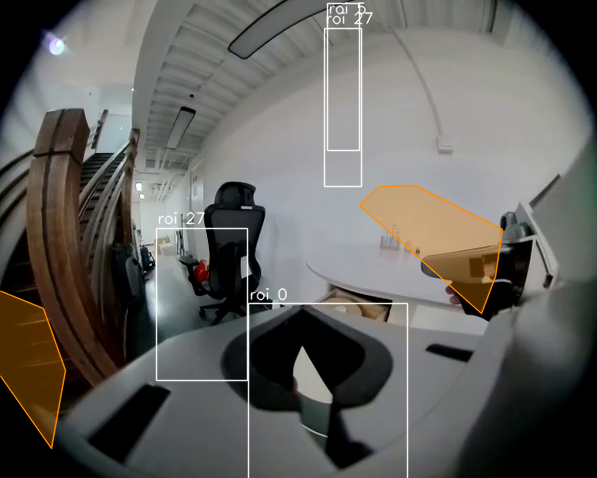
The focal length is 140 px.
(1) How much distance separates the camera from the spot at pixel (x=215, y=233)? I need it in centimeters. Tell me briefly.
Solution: It's about 80.6 centimetres away.
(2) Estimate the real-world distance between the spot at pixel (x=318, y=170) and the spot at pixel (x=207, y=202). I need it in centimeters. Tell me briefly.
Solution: That's roughly 205.9 centimetres.
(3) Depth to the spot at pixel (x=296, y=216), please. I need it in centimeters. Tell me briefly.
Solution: I'd say 106.8 centimetres.
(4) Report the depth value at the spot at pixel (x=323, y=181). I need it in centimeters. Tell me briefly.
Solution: Somewhere near 91.0 centimetres.
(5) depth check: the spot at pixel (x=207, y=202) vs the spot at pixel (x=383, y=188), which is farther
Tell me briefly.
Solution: The more distant is the spot at pixel (x=207, y=202).
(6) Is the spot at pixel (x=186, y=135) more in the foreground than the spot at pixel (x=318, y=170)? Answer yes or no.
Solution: no
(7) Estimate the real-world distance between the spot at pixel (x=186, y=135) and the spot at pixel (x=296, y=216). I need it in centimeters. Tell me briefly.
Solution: Around 301.1 centimetres, point to point.
